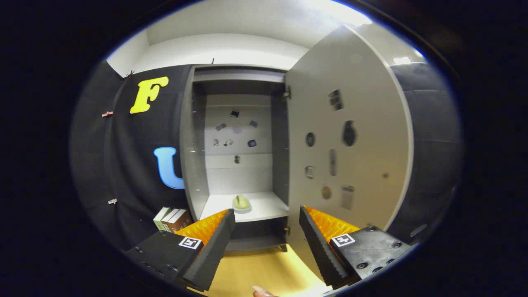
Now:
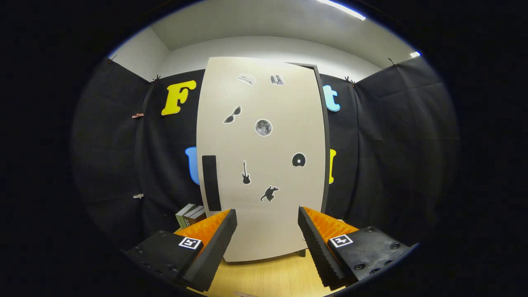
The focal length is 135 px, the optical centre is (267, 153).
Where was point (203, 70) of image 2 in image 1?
[177, 66]
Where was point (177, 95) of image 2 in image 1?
[148, 92]
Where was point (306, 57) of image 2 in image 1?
[281, 57]
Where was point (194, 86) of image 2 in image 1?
[165, 83]
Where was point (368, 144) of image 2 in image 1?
hidden
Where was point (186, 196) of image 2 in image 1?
[158, 200]
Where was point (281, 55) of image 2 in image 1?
[257, 54]
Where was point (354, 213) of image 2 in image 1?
hidden
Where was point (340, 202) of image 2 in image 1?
hidden
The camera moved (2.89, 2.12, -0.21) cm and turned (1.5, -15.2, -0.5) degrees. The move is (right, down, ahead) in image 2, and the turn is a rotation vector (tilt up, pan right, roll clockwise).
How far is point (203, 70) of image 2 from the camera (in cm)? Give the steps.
Same point in image 1: (177, 66)
Lens distortion: too large to triangulate
Depth ~ 74.6 cm
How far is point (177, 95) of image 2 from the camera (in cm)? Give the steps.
Same point in image 1: (148, 92)
Lens distortion: too large to triangulate
Depth ~ 73.1 cm
